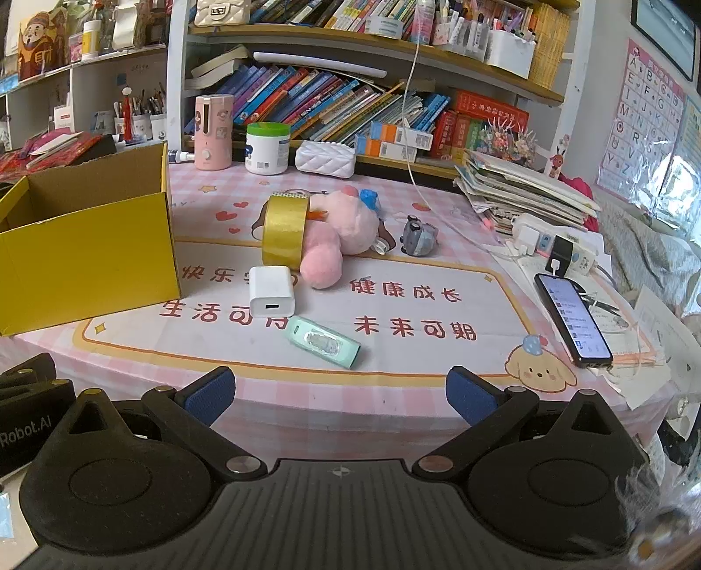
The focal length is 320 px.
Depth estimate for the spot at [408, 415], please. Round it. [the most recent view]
Approx. 25 cm.
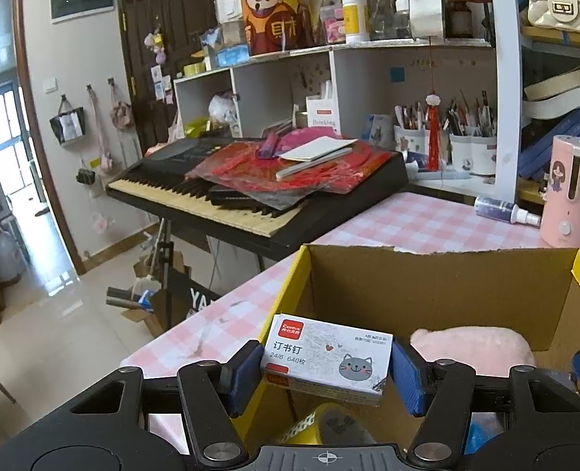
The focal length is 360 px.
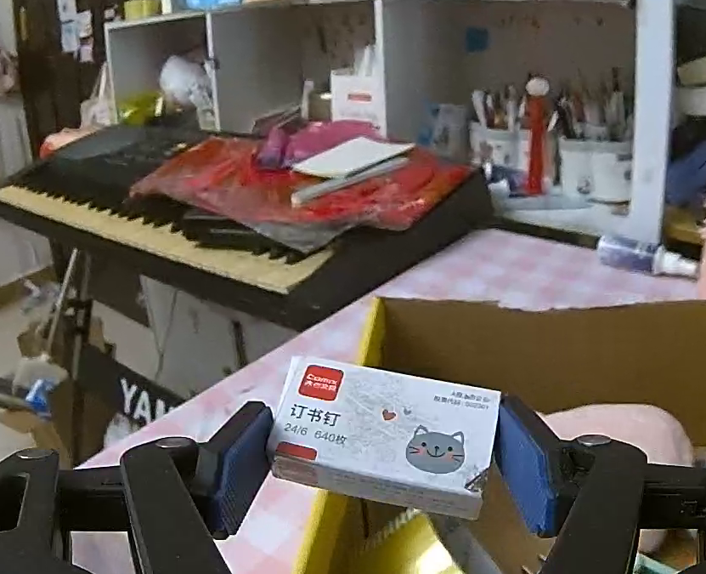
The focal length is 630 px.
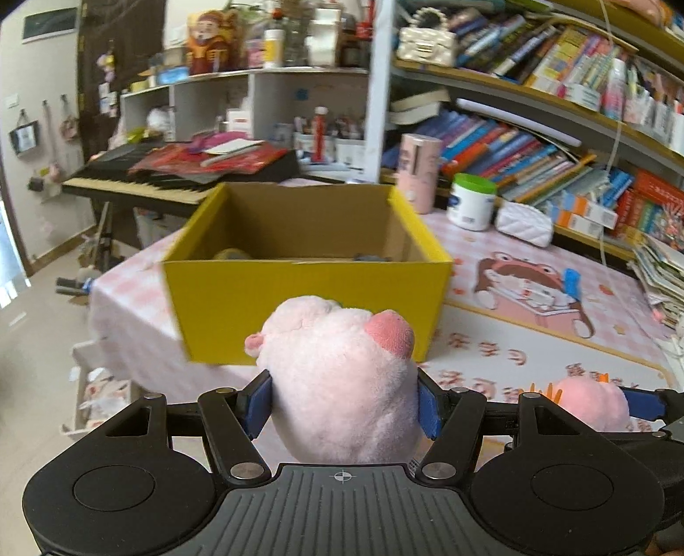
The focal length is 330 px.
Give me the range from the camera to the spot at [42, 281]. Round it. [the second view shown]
Approx. 233 cm.
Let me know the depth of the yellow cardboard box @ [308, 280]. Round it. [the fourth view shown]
Approx. 26 cm.
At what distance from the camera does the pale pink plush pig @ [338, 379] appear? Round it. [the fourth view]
Approx. 11 cm.
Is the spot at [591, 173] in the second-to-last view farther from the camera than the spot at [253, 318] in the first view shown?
Yes.
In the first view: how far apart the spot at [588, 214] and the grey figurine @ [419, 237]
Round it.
Approx. 42 cm.
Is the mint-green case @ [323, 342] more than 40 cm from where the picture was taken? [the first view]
No.
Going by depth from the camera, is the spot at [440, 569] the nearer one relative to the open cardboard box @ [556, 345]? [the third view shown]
Yes.
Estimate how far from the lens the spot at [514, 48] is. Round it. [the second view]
Approx. 43 cm.
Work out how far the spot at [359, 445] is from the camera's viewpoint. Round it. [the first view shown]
Approx. 26 cm.
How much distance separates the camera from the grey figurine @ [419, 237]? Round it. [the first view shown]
Approx. 43 cm.
